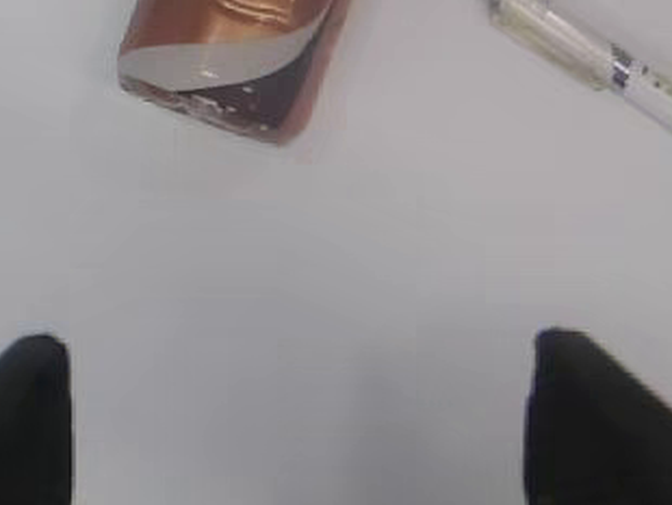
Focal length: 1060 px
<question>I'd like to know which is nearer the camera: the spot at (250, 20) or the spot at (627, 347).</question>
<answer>the spot at (250, 20)</answer>
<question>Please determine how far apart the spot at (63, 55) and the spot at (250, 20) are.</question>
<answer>3.4 inches</answer>
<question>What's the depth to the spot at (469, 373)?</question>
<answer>13.9 inches</answer>
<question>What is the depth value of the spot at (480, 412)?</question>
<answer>14.0 inches</answer>
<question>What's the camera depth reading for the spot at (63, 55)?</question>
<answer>13.2 inches</answer>
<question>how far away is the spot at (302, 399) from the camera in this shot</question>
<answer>13.9 inches</answer>
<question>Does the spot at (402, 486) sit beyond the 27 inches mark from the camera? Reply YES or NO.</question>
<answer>NO</answer>
